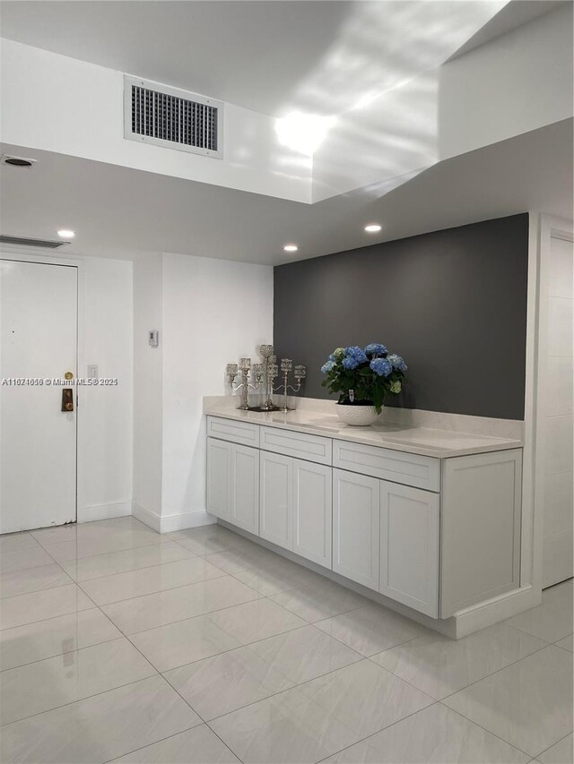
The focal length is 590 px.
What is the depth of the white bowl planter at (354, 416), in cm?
354.1
